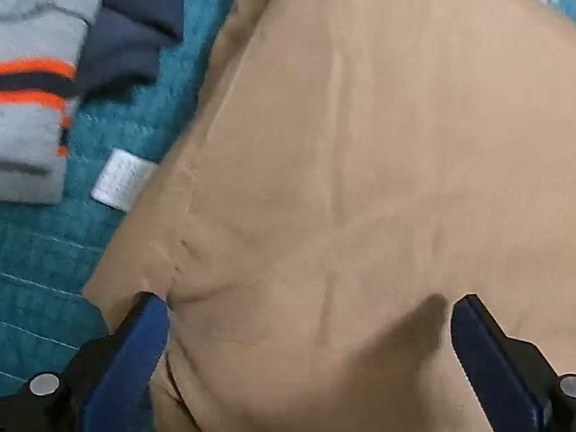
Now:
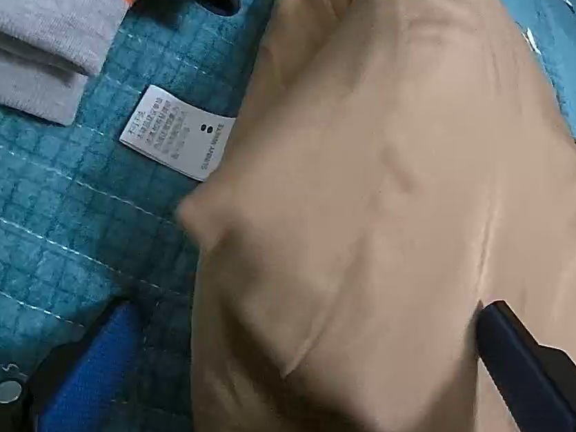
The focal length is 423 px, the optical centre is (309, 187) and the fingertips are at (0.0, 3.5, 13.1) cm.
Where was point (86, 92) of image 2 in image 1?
[67, 173]
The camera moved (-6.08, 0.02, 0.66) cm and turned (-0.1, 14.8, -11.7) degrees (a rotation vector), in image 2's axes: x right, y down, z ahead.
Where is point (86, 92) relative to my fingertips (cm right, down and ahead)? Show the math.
In image 1: (67, 173)
Lens distortion: too large to triangulate
Estimated depth ≈ 11.4 cm
Right of the camera ≈ -6.8 cm
Down from the camera ≈ -2.9 cm
From the fingertips = (right, down, depth) − fingertips = (-6.8, -2.9, 11.4) − (0.0, 3.5, 13.1) = (-6.8, -6.4, -1.7) cm
Between the fingers? no
